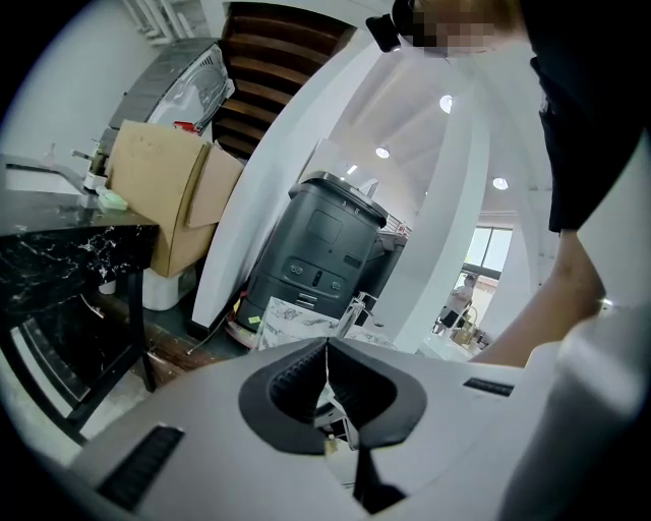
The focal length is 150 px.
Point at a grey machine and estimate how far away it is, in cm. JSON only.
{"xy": [316, 253], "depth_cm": 74.8}
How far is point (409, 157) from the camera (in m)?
4.421
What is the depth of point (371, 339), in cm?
51.8
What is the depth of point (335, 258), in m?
0.780
